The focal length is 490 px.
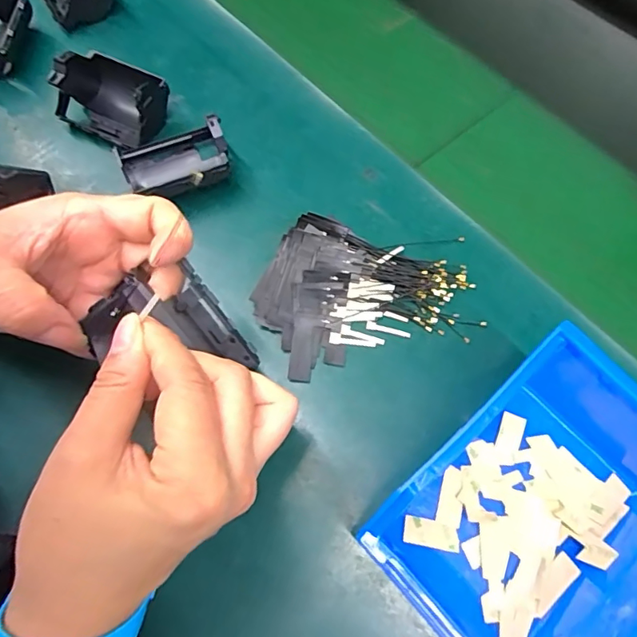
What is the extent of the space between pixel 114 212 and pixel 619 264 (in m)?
0.336

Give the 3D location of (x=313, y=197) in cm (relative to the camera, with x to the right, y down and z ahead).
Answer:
(-0.2, -8.8, 35.1)

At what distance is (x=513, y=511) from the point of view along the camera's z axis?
26.6cm

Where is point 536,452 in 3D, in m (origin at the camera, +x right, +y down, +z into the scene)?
(0.124, 0.075, 0.276)

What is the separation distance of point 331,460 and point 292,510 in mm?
33

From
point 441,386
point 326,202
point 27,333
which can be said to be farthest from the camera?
point 326,202

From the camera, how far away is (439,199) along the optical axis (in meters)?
0.342

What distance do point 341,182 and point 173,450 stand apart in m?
0.241

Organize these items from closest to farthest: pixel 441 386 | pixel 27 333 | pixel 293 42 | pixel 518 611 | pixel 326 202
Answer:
1. pixel 27 333
2. pixel 518 611
3. pixel 441 386
4. pixel 326 202
5. pixel 293 42

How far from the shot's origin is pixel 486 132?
14.97 inches

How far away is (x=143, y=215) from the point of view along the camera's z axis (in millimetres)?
225

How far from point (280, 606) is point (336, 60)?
415mm

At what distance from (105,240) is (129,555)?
12.9 cm

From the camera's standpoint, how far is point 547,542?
0.259 m

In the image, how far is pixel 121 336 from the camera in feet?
0.642

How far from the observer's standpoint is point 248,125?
37.2 centimetres

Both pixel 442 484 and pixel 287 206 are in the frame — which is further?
pixel 287 206

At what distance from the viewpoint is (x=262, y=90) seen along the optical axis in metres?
0.383

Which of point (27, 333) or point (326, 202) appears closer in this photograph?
point (27, 333)

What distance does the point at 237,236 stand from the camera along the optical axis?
34.1cm

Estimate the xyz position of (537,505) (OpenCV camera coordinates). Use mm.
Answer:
(119, 100, 266)

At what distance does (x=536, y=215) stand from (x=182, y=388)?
30.3 cm

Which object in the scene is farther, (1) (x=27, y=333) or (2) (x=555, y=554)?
(2) (x=555, y=554)
